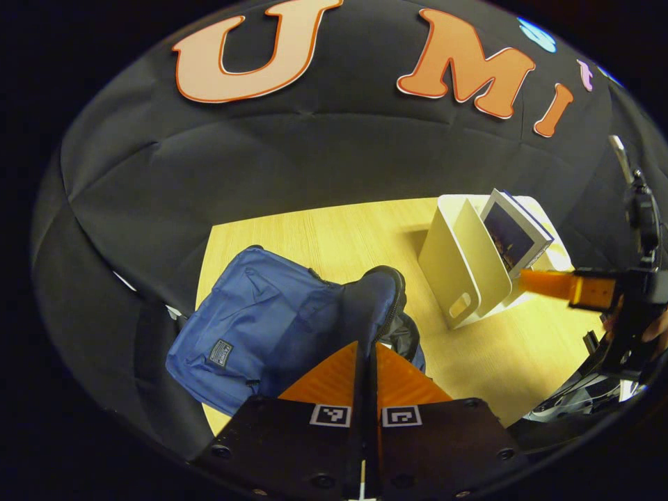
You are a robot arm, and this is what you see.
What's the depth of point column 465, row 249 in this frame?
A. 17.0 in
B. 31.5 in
A
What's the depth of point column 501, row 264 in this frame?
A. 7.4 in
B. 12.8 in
B
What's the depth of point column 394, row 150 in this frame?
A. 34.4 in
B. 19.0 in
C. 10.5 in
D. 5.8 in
B
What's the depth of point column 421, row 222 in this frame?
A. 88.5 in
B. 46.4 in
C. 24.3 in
C
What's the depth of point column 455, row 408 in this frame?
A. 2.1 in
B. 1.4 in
A
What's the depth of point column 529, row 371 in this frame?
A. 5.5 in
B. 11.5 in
B
